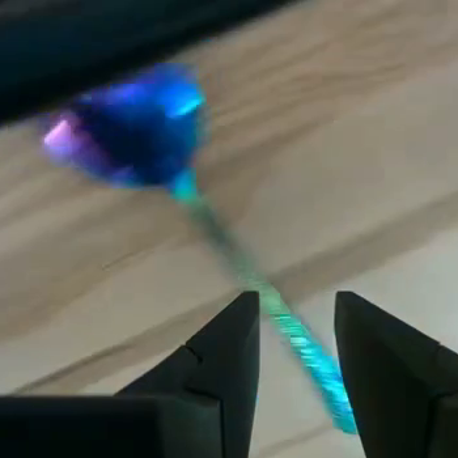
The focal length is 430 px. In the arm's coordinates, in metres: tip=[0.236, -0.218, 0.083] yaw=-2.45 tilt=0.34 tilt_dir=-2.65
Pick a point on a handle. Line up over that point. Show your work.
Handle: pixel (285, 327)
Where the gripper would land: (230, 221)
Offset right in the picture ≈ 0.025 m
Offset up in the picture ≈ -0.057 m
Picture right, in the arm's axes = (cos(yaw), sin(yaw)) = (cos(-2.45), sin(-2.45)) = (-0.770, -0.638)
Picture up, in the arm's axes = (-sin(yaw), cos(yaw)) = (0.638, -0.770)
Move = offset right · picture right + offset up · picture up = 0.025 · (-0.770, -0.638) + (-0.057) · (0.638, -0.770) = (-0.056, 0.028) m
Target = tip + move = (0.236, -0.218) + (-0.056, 0.028) = (0.180, -0.190) m
Distance to move = √((-0.056)² + 0.028²) = 0.063 m
Already lined up (within 0.02 m)? 0.063 ≥ 0.02, so no
